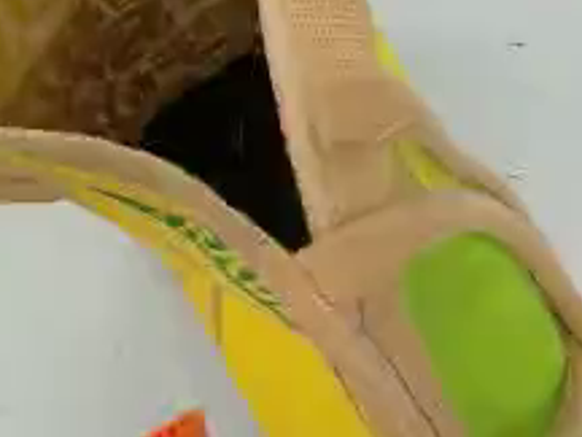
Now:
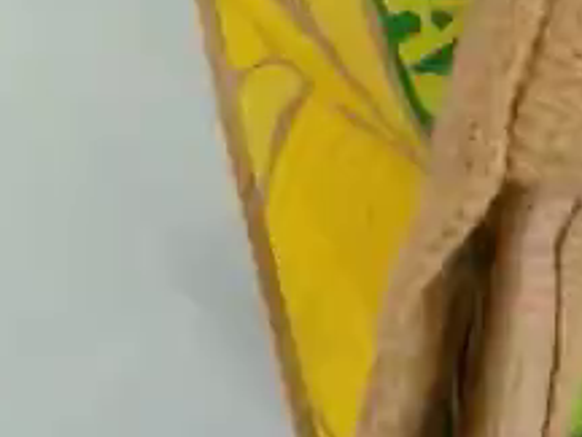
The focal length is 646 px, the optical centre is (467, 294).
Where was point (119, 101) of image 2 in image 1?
[168, 374]
